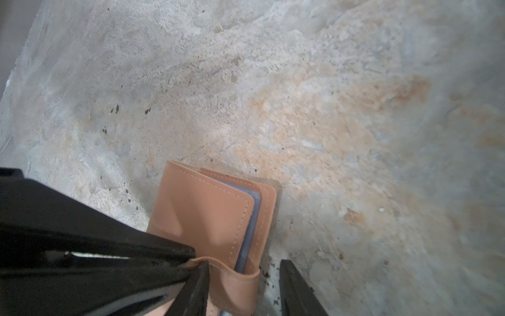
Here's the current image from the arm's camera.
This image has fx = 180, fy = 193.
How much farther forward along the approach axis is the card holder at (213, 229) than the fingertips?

0.6 in

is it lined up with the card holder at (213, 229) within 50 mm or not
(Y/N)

Y

